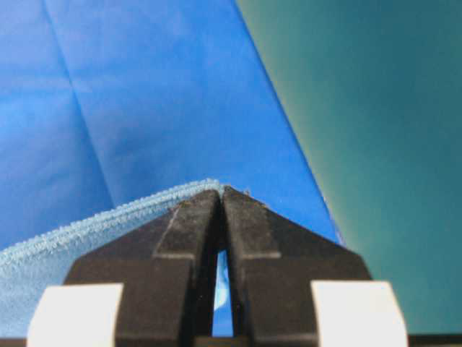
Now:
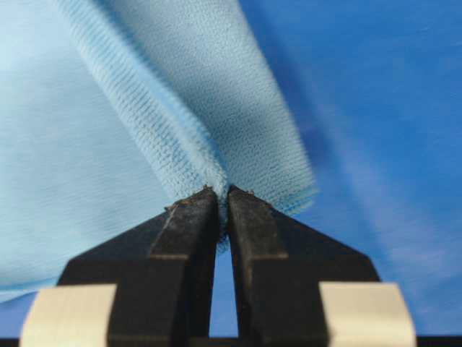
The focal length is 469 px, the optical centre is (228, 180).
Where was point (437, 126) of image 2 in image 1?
out of view
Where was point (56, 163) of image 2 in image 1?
out of view
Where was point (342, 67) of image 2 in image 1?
out of view
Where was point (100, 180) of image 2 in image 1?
out of view
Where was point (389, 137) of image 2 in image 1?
out of view
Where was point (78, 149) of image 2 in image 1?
out of view
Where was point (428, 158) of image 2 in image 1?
out of view
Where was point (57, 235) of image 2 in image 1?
out of view
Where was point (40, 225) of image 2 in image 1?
out of view
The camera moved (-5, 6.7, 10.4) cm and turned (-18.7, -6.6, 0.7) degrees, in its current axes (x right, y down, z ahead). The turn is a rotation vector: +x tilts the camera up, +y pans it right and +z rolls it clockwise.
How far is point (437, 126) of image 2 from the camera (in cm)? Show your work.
Same point in image 1: out of view, so can't triangulate
Estimated depth ≈ 23.8 cm
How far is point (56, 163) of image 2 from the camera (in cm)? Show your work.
Same point in image 1: out of view, so can't triangulate
Estimated depth ≈ 19.7 cm
